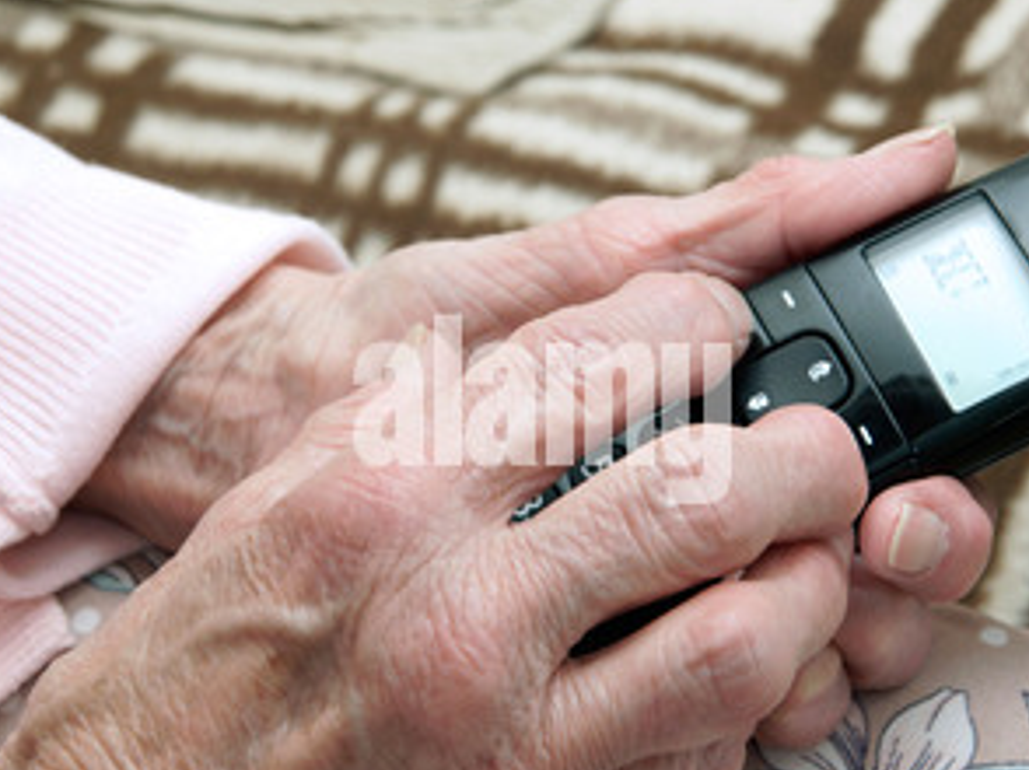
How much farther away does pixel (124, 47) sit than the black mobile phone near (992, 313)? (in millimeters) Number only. 156
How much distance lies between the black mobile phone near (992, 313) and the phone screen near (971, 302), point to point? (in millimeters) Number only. 4
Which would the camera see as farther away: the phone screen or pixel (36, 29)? pixel (36, 29)
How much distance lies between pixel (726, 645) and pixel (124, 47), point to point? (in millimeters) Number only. 266
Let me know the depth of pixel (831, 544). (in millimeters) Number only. 370
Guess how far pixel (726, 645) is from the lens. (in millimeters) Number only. 346
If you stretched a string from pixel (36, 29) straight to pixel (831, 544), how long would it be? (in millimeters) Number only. 270
